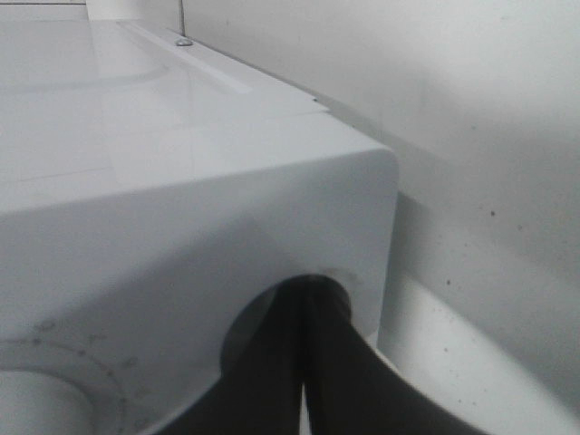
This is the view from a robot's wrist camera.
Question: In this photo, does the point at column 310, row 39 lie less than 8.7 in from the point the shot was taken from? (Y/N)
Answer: Y

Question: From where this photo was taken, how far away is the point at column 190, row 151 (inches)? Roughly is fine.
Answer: 4

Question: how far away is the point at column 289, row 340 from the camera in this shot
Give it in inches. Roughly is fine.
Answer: 4

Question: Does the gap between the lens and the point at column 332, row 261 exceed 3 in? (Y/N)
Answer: Y

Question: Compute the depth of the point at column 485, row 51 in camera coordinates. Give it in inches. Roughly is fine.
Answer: 4

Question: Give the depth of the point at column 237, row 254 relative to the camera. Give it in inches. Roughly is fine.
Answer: 4

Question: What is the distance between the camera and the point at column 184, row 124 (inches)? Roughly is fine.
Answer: 4

